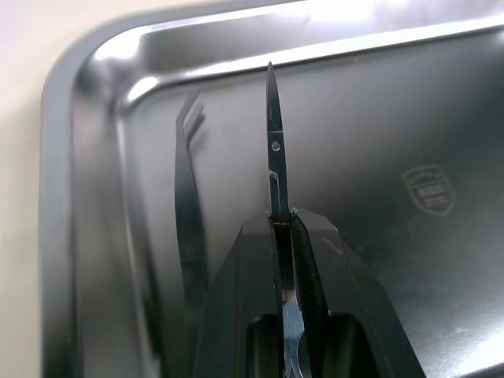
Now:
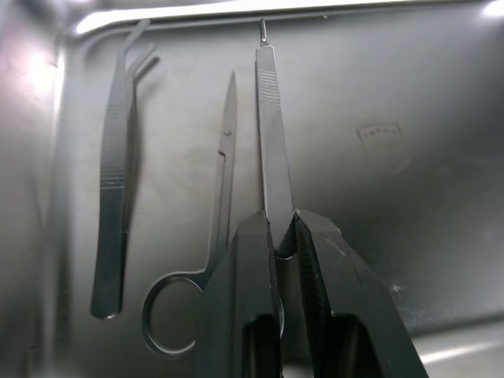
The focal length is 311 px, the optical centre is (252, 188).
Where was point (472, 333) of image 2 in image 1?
out of view
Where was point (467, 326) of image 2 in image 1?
out of view
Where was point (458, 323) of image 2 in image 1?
out of view
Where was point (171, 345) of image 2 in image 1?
out of view
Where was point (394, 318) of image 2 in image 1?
on the gripper
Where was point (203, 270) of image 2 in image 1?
hidden
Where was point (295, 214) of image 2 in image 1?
on the gripper
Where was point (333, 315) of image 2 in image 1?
on the gripper
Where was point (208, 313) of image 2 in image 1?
on the gripper
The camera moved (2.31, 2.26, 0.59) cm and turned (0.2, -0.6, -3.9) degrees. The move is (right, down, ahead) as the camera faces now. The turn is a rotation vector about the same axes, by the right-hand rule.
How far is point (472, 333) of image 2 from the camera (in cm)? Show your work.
In image 1: out of view, so can't triangulate
Estimated depth ~ 10.1 cm
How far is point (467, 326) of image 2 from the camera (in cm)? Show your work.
In image 1: out of view, so can't triangulate
Estimated depth ~ 10.2 cm
